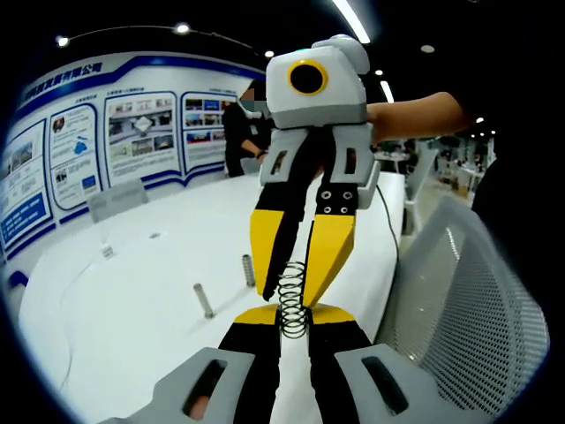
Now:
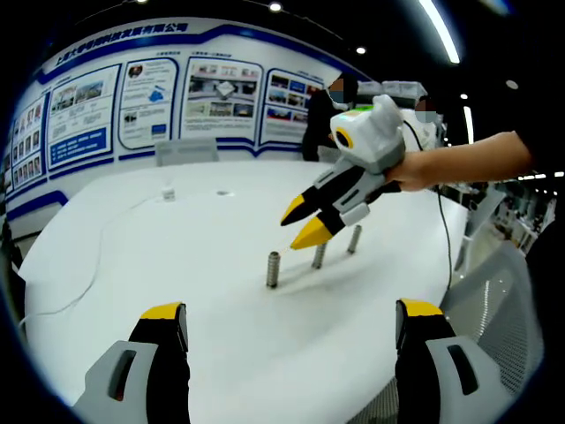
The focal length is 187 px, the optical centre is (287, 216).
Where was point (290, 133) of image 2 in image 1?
[213, 154]
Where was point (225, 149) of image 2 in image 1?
[154, 187]
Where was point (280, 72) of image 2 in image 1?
[193, 95]
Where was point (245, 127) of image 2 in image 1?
[169, 159]
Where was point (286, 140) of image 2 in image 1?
[210, 161]
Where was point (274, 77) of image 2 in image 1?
[187, 101]
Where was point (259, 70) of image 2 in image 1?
[173, 97]
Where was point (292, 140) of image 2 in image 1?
[216, 160]
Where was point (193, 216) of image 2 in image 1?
[133, 268]
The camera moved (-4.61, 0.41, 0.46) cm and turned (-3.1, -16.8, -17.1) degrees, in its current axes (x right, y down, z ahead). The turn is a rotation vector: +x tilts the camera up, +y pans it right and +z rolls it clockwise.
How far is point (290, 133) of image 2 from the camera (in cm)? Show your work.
Same point in image 1: (213, 154)
Lens distortion: too large to triangulate
Depth by eye ≈ 242.0 cm
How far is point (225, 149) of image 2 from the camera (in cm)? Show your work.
Same point in image 1: (154, 187)
Lens distortion: too large to triangulate
Depth by eye ≈ 207.6 cm
